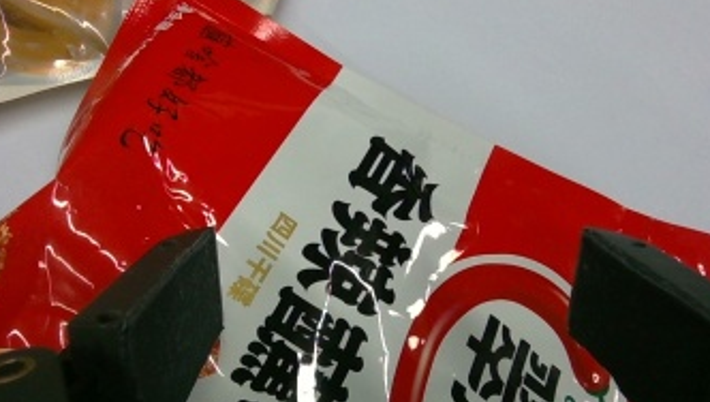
**Question:** Camera-to-point (362, 276) range? Give it in meters.
**Answer:** 0.123 metres

**Question:** Quick check: how far is point (552, 370) from point (232, 356)? Give it in meters.
**Answer:** 0.083 metres

**Question:** distance from camera to point (505, 163)? Give it in meters.
**Answer:** 0.156 metres

**Question:** Ranking point (232, 356) and point (627, 155) by distance from the camera, which comes out farther?
**Answer:** point (627, 155)

**Question:** Camera-to-point (270, 264) range? Give it in meters.
**Answer:** 0.116 metres

**Question:** Estimate the camera's range to point (552, 370). Give it in meters.
**Answer:** 0.121 metres

**Question:** Can you measure point (270, 264) to point (505, 163)? Give it in meters.
**Answer:** 0.087 metres

